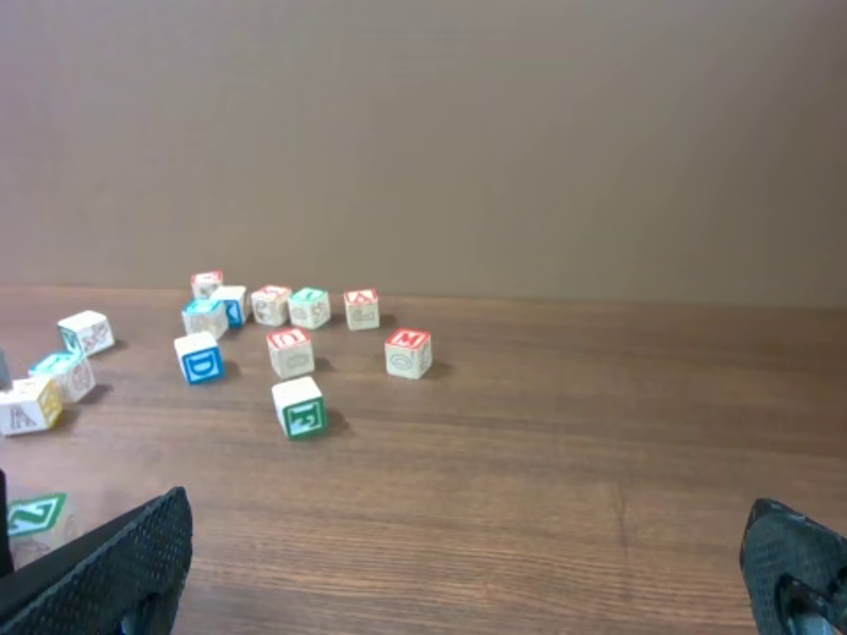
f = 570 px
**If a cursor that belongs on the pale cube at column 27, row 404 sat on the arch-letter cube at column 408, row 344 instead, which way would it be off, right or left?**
Right.

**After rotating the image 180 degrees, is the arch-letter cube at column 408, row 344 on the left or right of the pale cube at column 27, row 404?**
Left.

